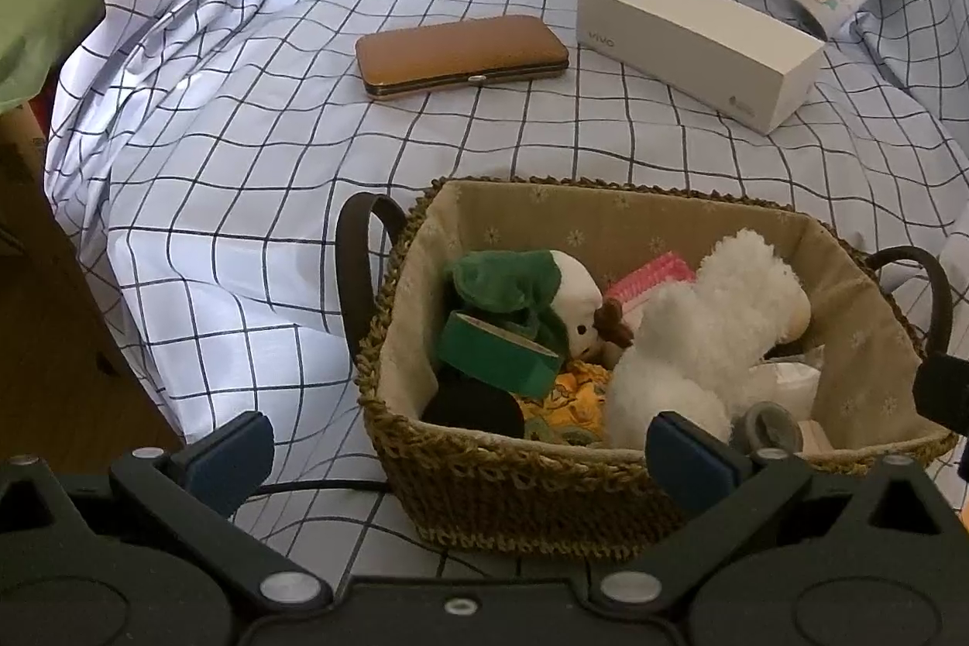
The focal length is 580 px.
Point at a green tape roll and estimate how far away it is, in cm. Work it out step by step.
Pixel: (497, 355)
Edge pixels: (440, 333), (554, 381)
Size in the image = sqrt((554 - 440)^2 + (381 - 333)^2) = 124 px
Actual size ≈ 4.5 cm
Depth = focal length * actual size / size in the image = 580 * 4.5 / 124 = 21.0 cm
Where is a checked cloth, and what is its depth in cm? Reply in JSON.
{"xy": [273, 181], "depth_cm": 33.9}
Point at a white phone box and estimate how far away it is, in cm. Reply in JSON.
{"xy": [699, 46], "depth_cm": 34.8}
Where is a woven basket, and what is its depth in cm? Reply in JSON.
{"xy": [497, 499], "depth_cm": 16.9}
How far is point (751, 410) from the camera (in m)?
0.194
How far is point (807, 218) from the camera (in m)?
0.284
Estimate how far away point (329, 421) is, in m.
0.313
